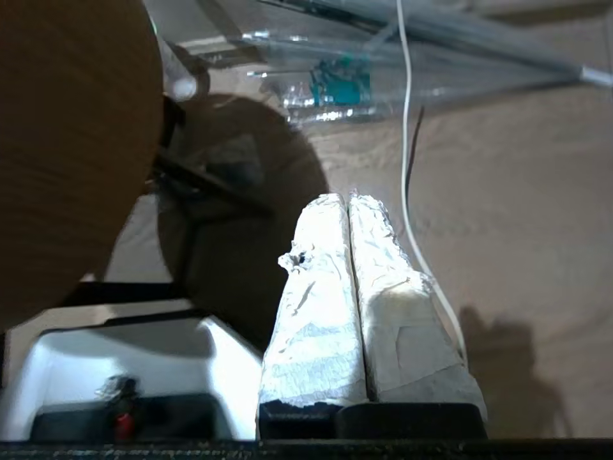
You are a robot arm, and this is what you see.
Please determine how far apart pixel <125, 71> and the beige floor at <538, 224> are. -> 650 mm.
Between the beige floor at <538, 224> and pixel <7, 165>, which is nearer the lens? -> Pixel <7, 165>.
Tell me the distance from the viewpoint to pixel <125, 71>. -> 293 mm.
